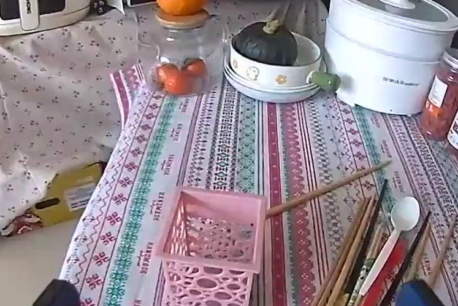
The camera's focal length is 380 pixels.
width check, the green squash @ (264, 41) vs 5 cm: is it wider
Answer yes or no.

yes

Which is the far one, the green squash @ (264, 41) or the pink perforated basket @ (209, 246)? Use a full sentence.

Measured from the camera, the farther of the green squash @ (264, 41) and the pink perforated basket @ (209, 246) is the green squash.

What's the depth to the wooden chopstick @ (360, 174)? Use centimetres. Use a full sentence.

In this image, the depth of the wooden chopstick @ (360, 174) is roughly 48.7 cm.

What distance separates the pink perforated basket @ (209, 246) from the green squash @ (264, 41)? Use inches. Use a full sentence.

The distance separating the pink perforated basket @ (209, 246) and the green squash @ (264, 41) is roughly 13.8 in.

